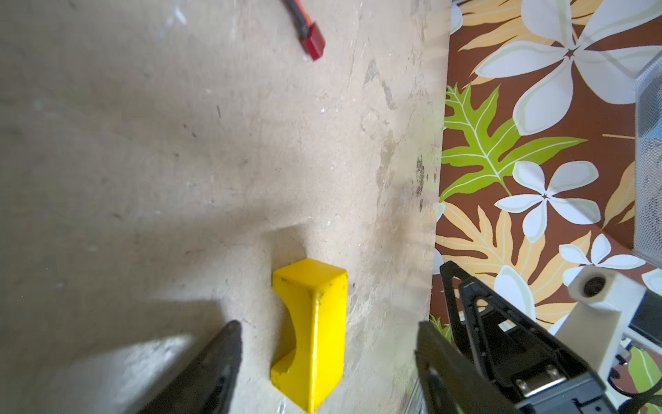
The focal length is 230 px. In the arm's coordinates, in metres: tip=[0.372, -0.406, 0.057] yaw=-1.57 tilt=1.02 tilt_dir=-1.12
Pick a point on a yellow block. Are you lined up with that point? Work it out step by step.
Yellow block: pixel (309, 283)
Where the gripper would land if lowered straight down: (299, 326)
Offset right in the picture ≈ 0.007 m
Offset up in the picture ≈ 0.016 m
Picture right, in the arm's axes = (cos(yaw), sin(yaw)) = (cos(-1.57), sin(-1.57)) = (0.001, -1.000)
Picture up, in the arm's axes = (-sin(yaw), cos(yaw)) = (1.000, 0.001)
Move = offset right × picture right + offset up × picture up = 0.007 × (0.001, -1.000) + 0.016 × (1.000, 0.001) = (0.016, -0.007) m
Goal = tip + move = (0.372, -0.406) + (0.016, -0.007) = (0.388, -0.413) m
Distance to move = √(0.016² + (-0.007)²) = 0.017 m
Lined up (within 0.02 m)? 0.017 < 0.02, so yes
